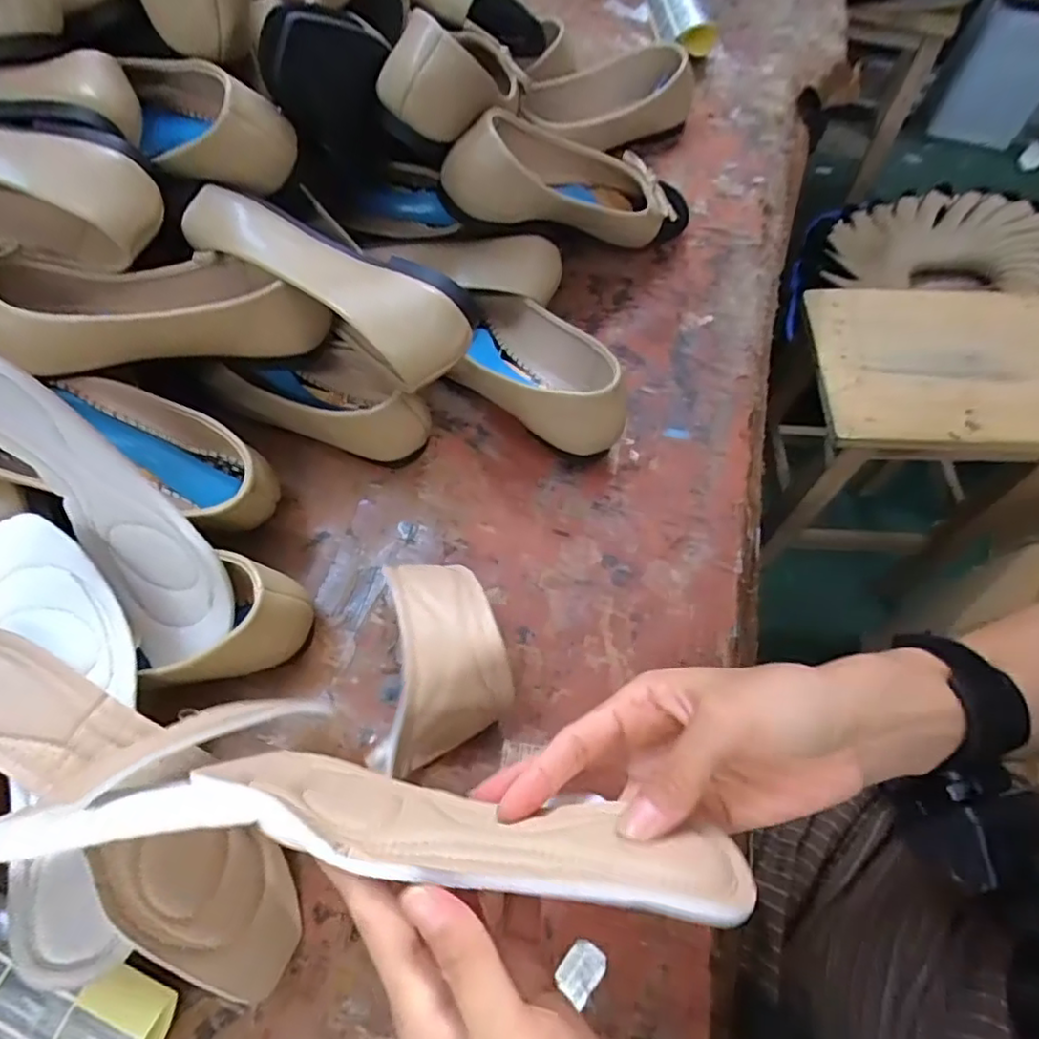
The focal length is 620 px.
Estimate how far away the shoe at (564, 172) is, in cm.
51.6
